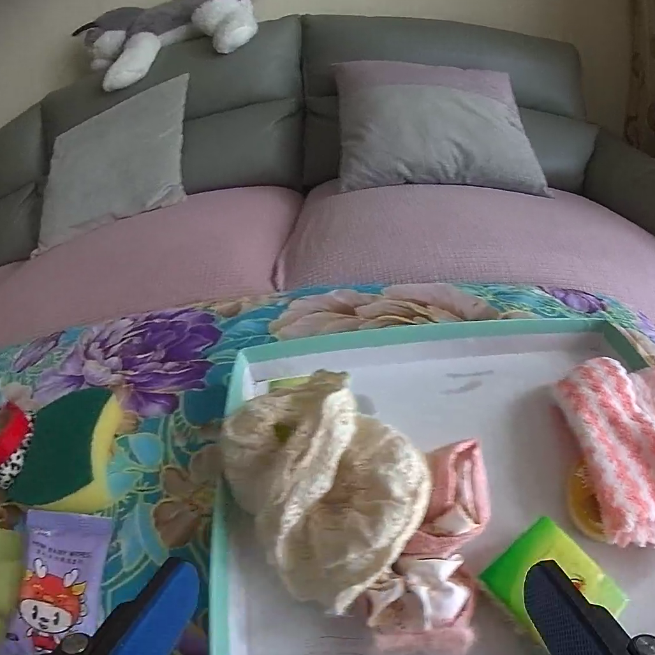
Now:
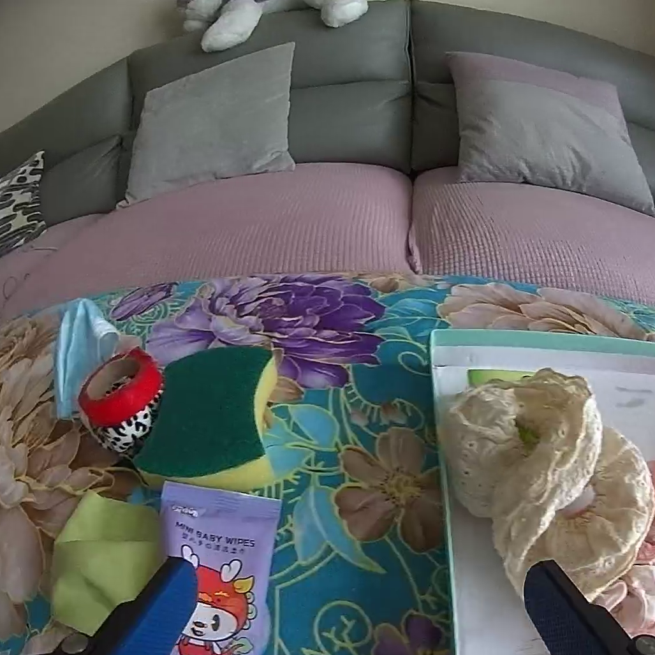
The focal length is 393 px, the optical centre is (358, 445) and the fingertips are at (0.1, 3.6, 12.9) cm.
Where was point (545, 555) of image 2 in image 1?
[309, 551]
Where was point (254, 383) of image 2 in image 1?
[94, 420]
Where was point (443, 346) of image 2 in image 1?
[254, 363]
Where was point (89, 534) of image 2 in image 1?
out of view
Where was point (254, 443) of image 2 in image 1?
[88, 471]
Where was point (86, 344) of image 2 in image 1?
out of view
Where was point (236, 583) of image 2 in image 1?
[73, 587]
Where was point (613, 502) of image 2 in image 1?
[372, 494]
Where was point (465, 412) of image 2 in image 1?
[234, 424]
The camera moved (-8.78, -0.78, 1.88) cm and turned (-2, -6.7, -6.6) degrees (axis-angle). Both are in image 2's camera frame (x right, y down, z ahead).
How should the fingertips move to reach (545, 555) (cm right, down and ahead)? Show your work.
Same point in image 1: (309, 551)
Lens distortion: too large to triangulate
Depth ≈ 15.0 cm
Right of the camera ≈ 8.0 cm
Down from the camera ≈ 4.7 cm
From the fingertips = (right, down, depth) − fingertips = (8.0, 4.7, 15.0) − (0.1, 3.6, 12.9) = (7.9, 1.1, 2.1) cm
Between the fingers? no
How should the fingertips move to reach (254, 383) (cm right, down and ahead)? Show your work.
Same point in image 1: (94, 420)
Lens distortion: too large to triangulate
Depth ≈ 22.0 cm
Right of the camera ≈ -6.0 cm
Down from the camera ≈ -3.6 cm
From the fingertips = (right, down, depth) − fingertips = (-6.0, -3.6, 22.0) − (0.1, 3.6, 12.9) = (-6.1, -7.2, 9.1) cm
Between the fingers? no
